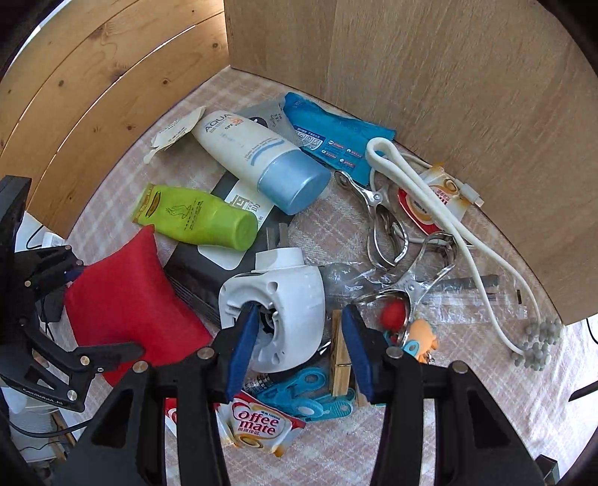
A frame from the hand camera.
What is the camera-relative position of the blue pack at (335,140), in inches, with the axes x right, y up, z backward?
(1.2, 3.6, -7.1)
